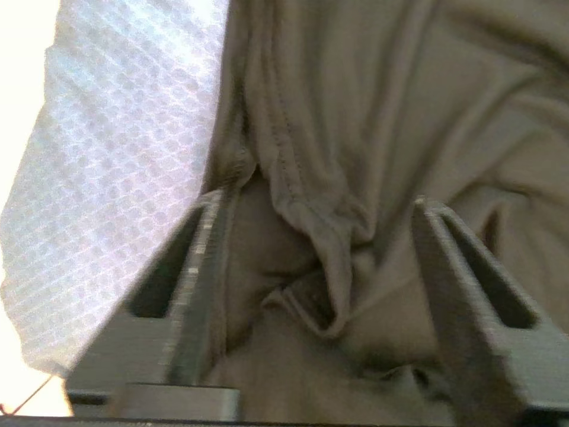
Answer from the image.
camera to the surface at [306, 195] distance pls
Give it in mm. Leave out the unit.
189
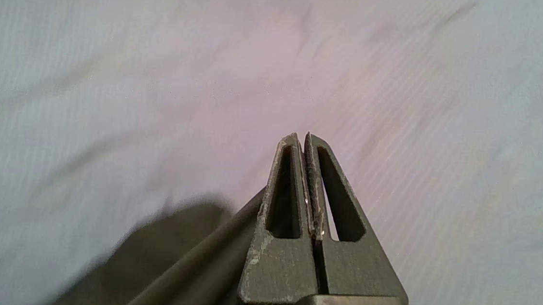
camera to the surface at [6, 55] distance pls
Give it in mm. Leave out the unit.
290
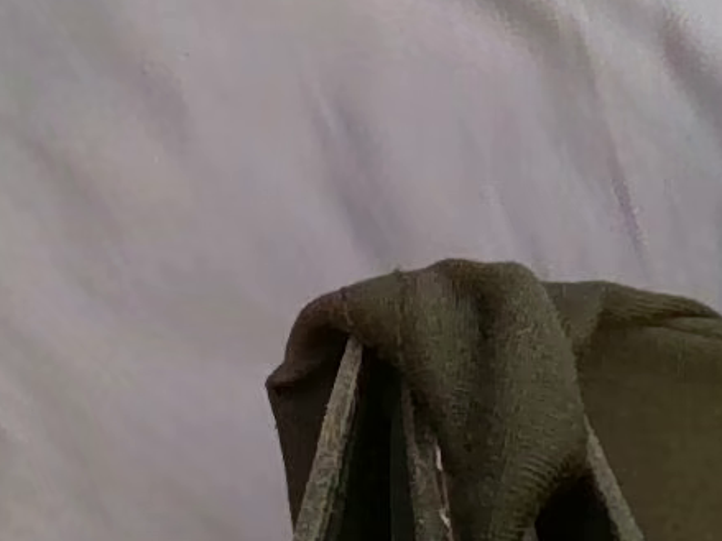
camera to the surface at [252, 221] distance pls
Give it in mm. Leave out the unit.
279
